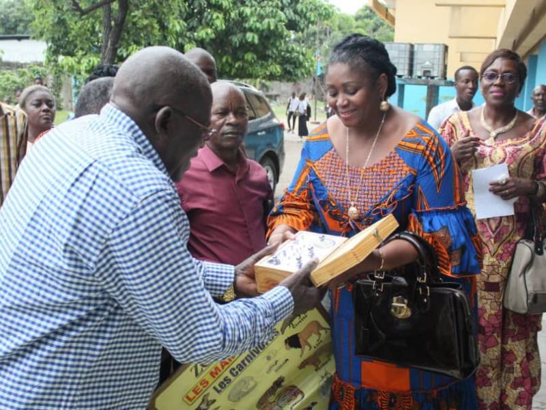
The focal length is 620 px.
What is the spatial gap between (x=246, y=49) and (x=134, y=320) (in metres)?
12.8

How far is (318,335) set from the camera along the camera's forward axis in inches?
102

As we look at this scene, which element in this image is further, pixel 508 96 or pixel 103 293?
pixel 508 96

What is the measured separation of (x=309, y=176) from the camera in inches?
102

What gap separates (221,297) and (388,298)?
70cm

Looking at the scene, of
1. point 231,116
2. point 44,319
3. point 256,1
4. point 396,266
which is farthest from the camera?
point 256,1

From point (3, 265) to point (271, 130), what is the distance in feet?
27.1

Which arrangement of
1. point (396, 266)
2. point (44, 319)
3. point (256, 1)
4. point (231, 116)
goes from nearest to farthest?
point (44, 319)
point (396, 266)
point (231, 116)
point (256, 1)

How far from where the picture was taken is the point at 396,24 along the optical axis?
16922 millimetres

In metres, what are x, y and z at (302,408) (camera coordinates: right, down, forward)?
(0.12, 0.84, 2.54)

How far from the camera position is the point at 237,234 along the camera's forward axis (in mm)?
2982

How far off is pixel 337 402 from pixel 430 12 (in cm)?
1575

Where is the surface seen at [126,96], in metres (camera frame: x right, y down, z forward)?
(-0.38, -0.28, 1.60)

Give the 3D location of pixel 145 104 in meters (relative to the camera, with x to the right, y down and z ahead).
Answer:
(-0.33, -0.26, 1.59)

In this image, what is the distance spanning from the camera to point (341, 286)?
2.37 m

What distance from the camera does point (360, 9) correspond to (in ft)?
183

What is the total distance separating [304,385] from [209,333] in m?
1.17

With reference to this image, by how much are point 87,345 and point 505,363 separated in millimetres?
2649

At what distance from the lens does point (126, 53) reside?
10.7 meters

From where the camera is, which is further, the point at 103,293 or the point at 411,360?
the point at 411,360

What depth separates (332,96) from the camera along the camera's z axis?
8.03ft

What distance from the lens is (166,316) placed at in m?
1.47

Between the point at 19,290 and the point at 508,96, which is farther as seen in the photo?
the point at 508,96
